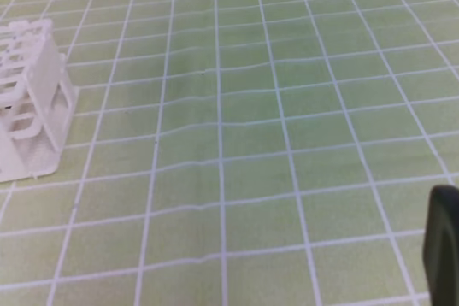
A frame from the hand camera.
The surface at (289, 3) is 0 centimetres above the table.
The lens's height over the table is 24 centimetres.
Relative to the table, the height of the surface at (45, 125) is 4 centimetres.
